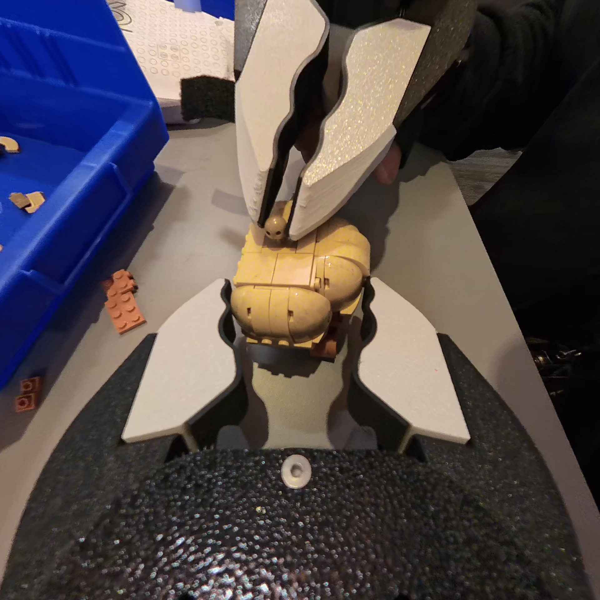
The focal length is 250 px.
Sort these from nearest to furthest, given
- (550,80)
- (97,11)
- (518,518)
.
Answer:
(518,518) < (97,11) < (550,80)

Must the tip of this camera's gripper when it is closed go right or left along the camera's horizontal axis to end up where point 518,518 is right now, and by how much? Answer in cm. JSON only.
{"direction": "right", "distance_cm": 4.1}

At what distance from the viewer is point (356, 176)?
99 mm

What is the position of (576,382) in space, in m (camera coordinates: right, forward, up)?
(0.185, 0.168, -0.055)

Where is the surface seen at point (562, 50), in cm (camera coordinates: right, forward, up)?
(22.0, 21.1, 20.9)

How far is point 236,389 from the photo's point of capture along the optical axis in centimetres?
7.0

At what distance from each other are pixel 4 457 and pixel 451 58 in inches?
10.48

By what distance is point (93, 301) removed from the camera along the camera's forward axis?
163 millimetres

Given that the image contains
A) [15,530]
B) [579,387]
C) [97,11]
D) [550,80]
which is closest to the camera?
[15,530]

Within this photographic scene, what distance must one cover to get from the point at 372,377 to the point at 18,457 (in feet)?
0.586

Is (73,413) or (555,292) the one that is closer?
(73,413)

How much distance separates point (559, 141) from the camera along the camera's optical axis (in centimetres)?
18.5

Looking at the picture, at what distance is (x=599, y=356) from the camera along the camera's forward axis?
158 mm

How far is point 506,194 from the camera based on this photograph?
0.730 ft

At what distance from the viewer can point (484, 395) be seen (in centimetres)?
6.8

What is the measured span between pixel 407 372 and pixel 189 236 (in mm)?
180

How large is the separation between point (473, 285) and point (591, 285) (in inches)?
2.44

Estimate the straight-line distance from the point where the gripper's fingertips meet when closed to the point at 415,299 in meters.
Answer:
0.101

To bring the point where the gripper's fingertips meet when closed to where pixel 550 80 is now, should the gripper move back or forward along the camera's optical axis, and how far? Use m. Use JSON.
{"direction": "forward", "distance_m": 0.082}

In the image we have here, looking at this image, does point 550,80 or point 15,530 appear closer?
point 15,530

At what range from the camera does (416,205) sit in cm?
23.4

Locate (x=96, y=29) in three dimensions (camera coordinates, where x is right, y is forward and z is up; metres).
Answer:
(-0.118, 0.146, 0.157)

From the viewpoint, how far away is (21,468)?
0.124m

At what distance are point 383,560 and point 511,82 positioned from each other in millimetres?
343

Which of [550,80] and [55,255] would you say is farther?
[550,80]

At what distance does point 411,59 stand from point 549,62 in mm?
246

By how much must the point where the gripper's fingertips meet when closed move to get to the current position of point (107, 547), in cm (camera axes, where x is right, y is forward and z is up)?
(-3.0, -10.3, -5.0)
